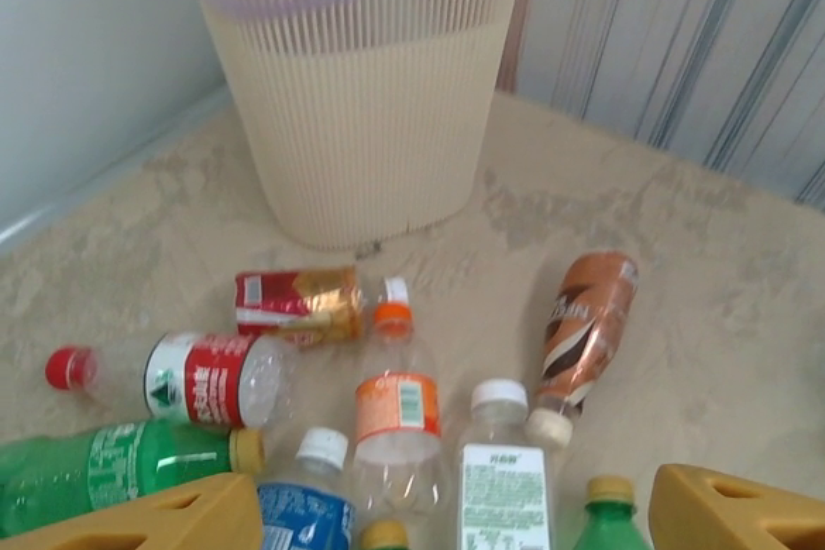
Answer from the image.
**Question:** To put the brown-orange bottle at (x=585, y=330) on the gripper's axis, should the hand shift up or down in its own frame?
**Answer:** down

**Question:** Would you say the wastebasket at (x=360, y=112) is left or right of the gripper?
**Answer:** left

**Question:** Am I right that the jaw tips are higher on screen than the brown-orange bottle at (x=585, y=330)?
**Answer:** no

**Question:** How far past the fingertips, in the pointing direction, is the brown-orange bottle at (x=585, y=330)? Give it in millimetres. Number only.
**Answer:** 287

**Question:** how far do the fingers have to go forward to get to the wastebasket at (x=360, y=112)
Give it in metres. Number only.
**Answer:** 0.343

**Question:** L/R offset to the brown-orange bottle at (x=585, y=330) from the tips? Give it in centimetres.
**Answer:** 10.1 right

